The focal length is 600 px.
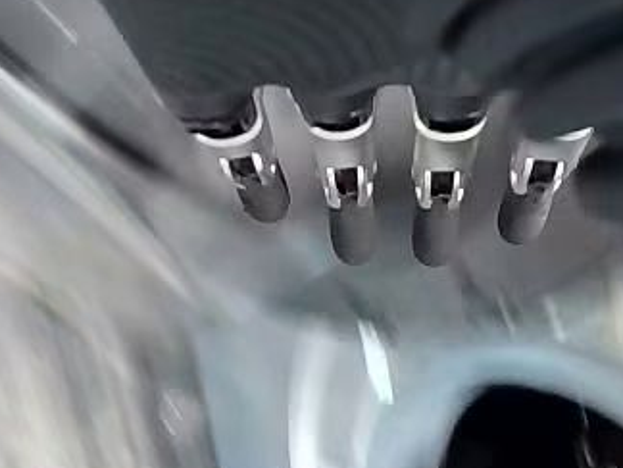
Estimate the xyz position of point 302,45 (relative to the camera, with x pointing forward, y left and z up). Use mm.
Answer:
(87, 1, 24)

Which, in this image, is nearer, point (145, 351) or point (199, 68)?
point (199, 68)

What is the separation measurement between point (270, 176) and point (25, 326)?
50.4cm

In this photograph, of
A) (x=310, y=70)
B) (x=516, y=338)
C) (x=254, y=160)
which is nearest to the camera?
(x=310, y=70)

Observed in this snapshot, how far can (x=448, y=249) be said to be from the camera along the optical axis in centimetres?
17.8

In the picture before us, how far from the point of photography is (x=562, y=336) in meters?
0.29

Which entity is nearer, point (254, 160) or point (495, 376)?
point (254, 160)

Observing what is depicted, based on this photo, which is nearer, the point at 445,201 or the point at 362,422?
the point at 445,201

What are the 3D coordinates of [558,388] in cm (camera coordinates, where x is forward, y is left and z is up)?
(30.3, -13.4, -8.2)

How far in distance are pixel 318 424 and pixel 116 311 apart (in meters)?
0.27

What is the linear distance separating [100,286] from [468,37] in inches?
23.55

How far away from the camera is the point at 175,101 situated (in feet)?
0.34

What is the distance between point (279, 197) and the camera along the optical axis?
0.17 metres

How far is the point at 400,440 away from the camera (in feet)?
1.39

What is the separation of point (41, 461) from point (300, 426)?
0.26 metres

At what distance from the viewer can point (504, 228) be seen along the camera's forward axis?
0.17 metres

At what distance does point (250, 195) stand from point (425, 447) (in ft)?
1.05

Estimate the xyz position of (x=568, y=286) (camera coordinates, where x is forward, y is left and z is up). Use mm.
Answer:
(288, -129, -24)

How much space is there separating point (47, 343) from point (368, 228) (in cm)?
49.9

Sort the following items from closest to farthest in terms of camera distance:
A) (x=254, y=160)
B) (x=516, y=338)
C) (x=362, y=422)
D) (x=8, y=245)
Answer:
(x=254, y=160) → (x=516, y=338) → (x=362, y=422) → (x=8, y=245)

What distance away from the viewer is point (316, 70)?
0.09 m

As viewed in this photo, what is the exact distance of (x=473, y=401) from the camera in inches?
14.83

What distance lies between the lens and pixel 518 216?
0.16 meters
